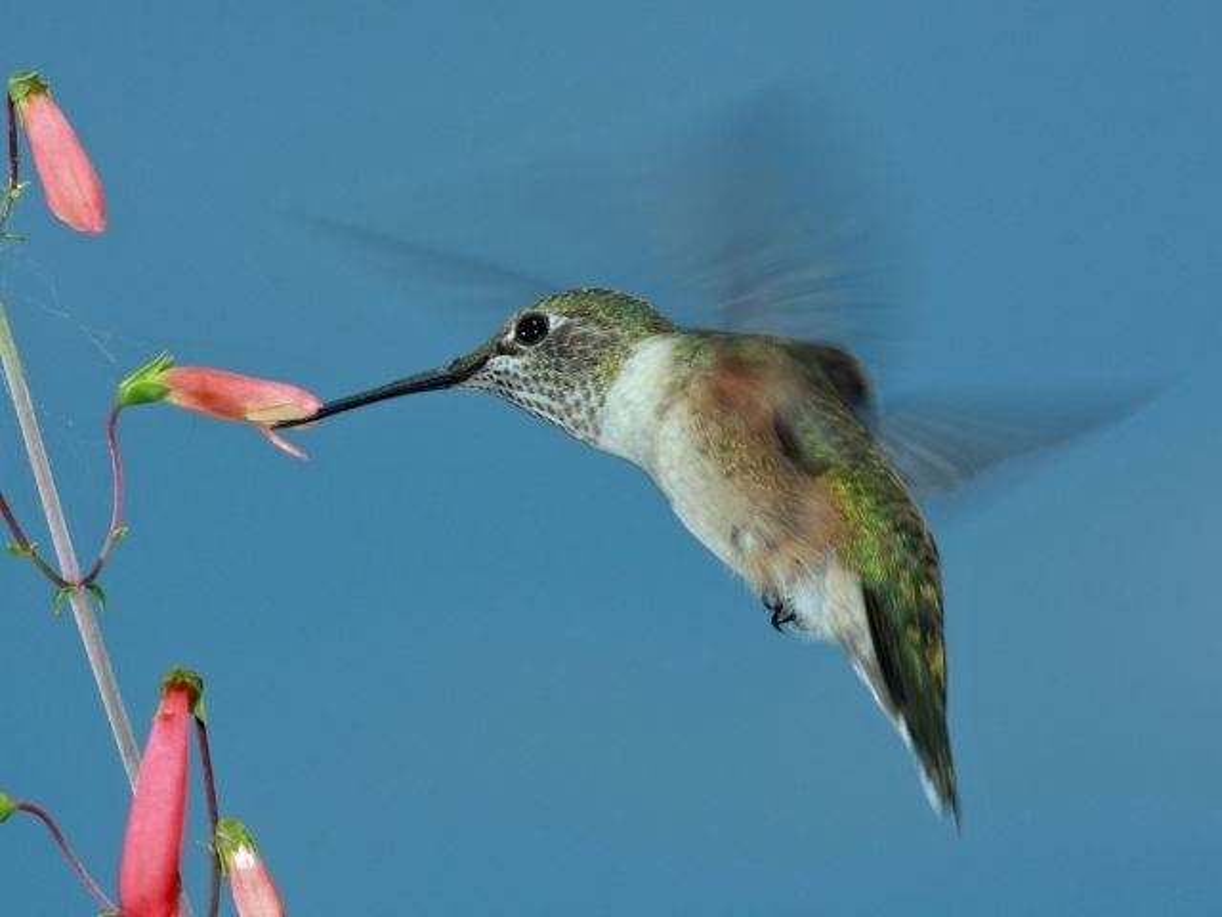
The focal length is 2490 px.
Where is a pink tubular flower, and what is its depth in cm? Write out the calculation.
Pixel: (222, 396)
Opposite edges: (125, 379), (316, 413)
Span in the image = √((316 - 125)² + (413 - 379)²) = 194 px
True span ≈ 1.7 cm
Depth = focal length · true span / span in the image = 2490 · 1.7 / 194 = 21.8 cm
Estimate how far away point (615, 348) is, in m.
0.229
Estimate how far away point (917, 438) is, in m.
0.234
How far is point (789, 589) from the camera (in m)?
0.224
